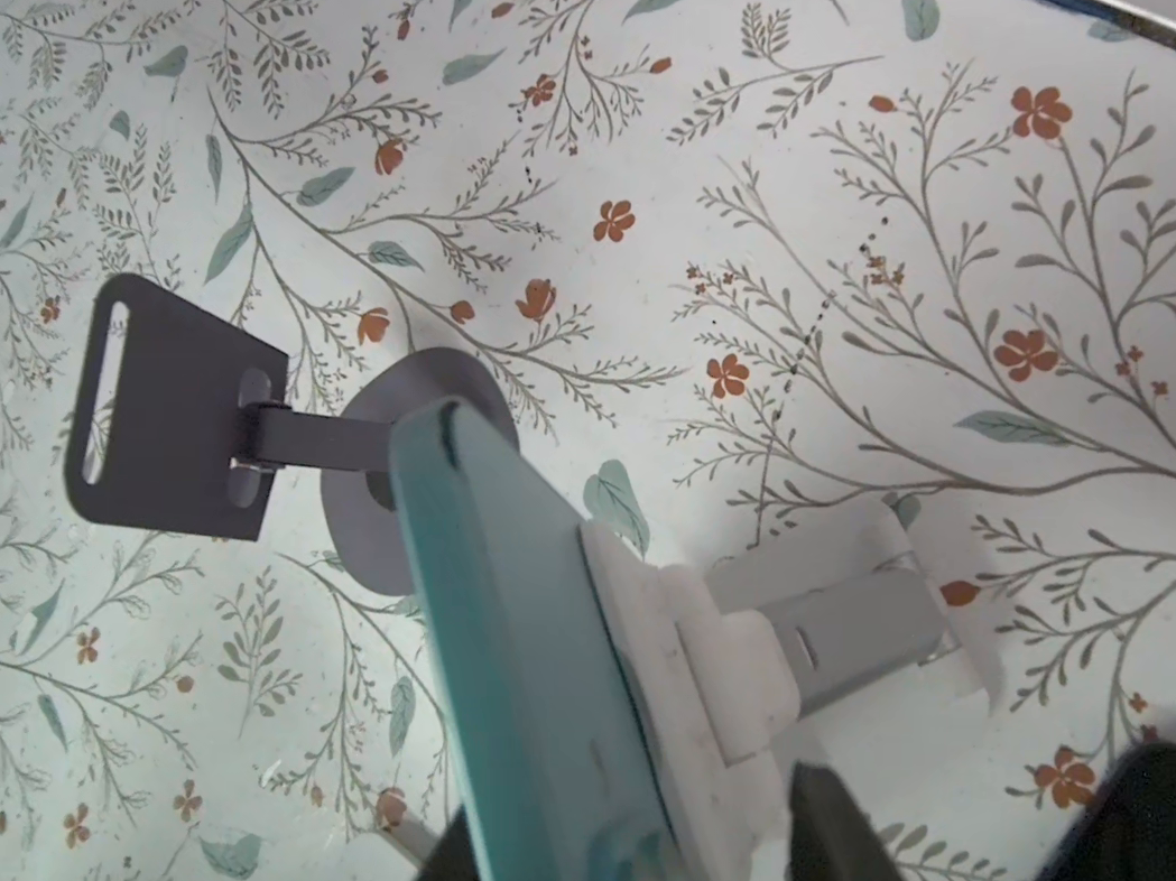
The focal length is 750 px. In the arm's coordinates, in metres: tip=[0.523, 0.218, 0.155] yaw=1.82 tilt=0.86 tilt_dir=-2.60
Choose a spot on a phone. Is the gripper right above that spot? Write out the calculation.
Phone: at (521, 717)
Where the gripper would land: (651, 809)
Offset right in the image ≈ 0.000 m
Offset up in the image ≈ 0.011 m
Image right, in the arm's axes = (cos(yaw), sin(yaw)) = (cos(1.82), sin(1.82)) = (-0.247, 0.969)
Image up, in the arm's axes = (-sin(yaw), cos(yaw)) = (-0.969, -0.247)
Move = offset right × image right + offset up × image up = 0.000 × (-0.247, 0.969) + 0.011 × (-0.969, -0.247) = (-0.011, -0.003) m
Goal = tip + move = (0.523, 0.218) + (-0.011, -0.003) = (0.512, 0.215) m
Length of the move = √((-0.011)² + (-0.003)²) = 0.011 m
Lined up (within 0.02 m)? 0.011 < 0.02, so yes
